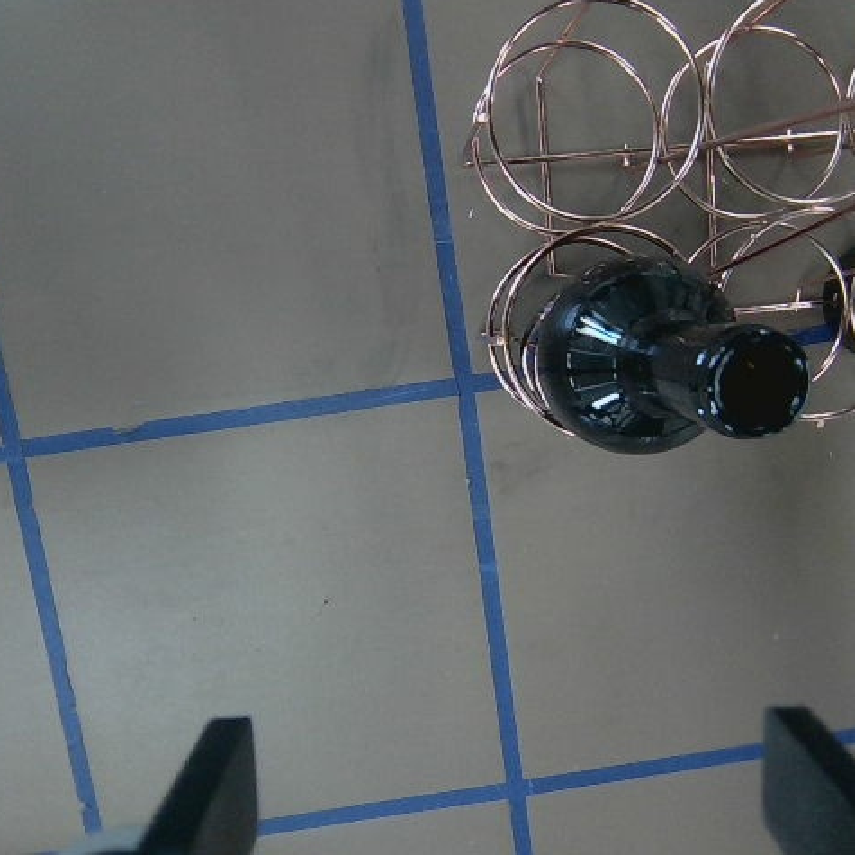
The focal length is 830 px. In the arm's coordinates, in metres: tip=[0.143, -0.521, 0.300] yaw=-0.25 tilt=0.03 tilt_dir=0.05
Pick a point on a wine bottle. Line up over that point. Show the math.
Wine bottle: at (643, 360)
Going straight down, the gripper lands at: (448, 484)
Gap right in the picture ≈ 0.055 m
Gap up in the picture ≈ 0.069 m
Picture right, in the arm's axes = (cos(yaw), sin(yaw)) = (cos(-0.25), sin(-0.25)) = (0.969, -0.247)
Picture up, in the arm's axes = (-sin(yaw), cos(yaw)) = (0.247, 0.969)
Move = gap right × picture right + gap up × picture up = 0.055 × (0.969, -0.247) + 0.069 × (0.247, 0.969) = (0.070, 0.053) m
New position = tip + move = (0.143, -0.521) + (0.070, 0.053) = (0.213, -0.468) m
Length of the move = √(0.070² + 0.053²) = 0.088 m
Lined up already (within 0.02 m)? 0.088 ≥ 0.02, so no
